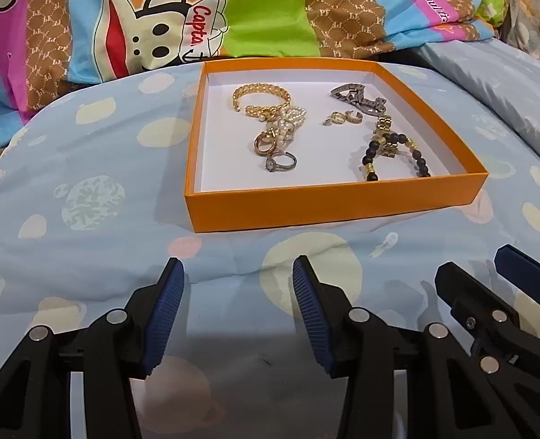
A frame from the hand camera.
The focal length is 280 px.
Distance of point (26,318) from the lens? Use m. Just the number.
0.110
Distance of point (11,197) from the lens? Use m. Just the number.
0.166
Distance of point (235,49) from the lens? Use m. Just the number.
0.355
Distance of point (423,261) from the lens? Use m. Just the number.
0.148
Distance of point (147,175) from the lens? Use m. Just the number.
0.187
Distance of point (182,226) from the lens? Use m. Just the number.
0.161
